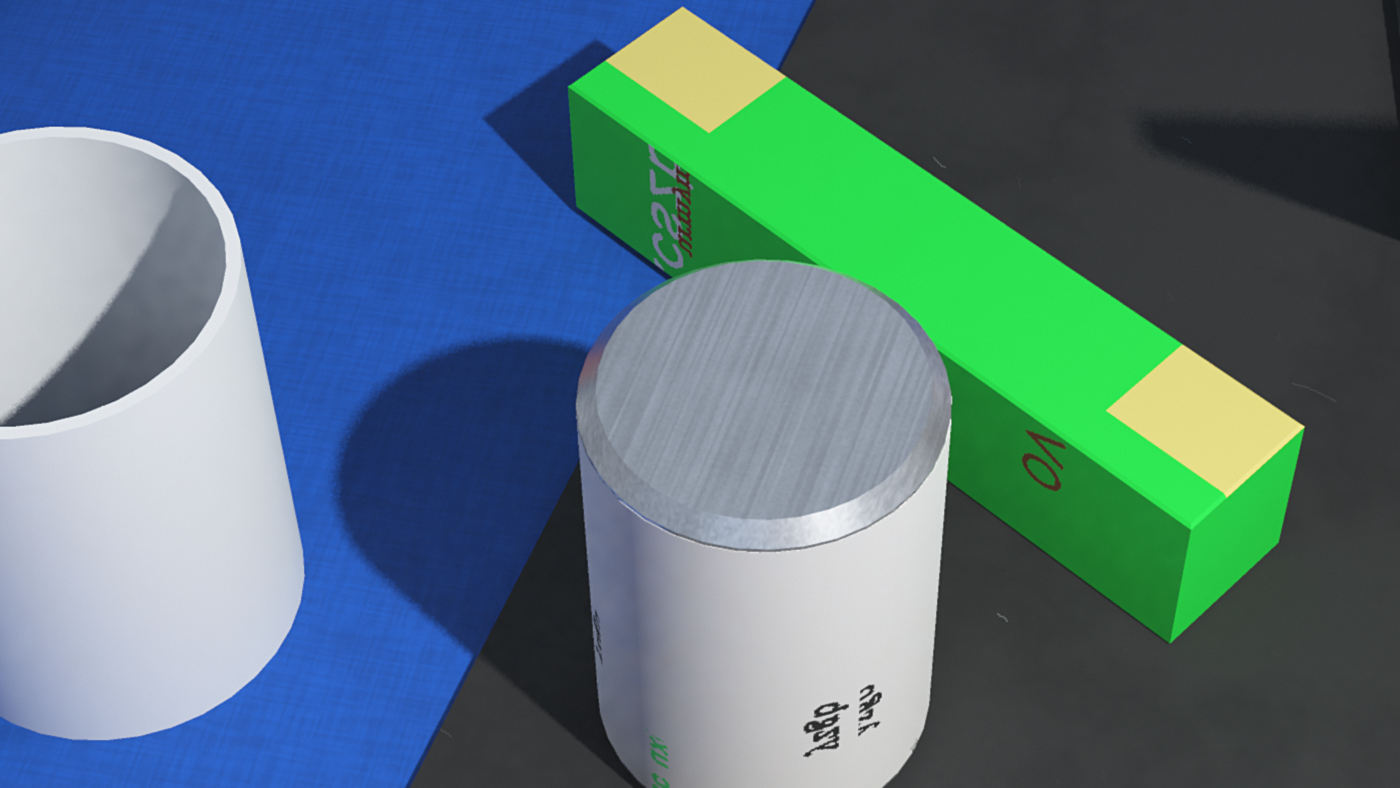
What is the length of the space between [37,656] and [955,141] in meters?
0.279

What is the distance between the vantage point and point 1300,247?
29.41 inches

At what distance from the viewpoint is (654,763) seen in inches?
24.86

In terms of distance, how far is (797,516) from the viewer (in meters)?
0.557

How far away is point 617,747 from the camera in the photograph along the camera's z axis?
0.645m

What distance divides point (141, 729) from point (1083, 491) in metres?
0.218

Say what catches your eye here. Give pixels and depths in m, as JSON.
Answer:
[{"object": "box", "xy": [1000, 313], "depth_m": 0.675}]

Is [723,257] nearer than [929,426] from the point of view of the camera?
No

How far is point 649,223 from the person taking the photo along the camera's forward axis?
2.413 ft

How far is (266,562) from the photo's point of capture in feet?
2.150

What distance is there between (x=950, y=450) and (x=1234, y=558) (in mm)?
71

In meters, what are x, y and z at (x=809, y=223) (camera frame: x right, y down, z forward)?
(0.026, -0.040, 0.694)

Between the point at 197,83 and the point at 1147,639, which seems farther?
the point at 197,83

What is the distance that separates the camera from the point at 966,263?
2.248ft

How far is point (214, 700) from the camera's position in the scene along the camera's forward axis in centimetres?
66.6

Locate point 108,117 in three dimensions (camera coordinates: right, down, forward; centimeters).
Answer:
(-15.8, -7.4, 78.8)

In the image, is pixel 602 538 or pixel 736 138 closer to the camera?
pixel 602 538

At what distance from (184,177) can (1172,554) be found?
0.229 m
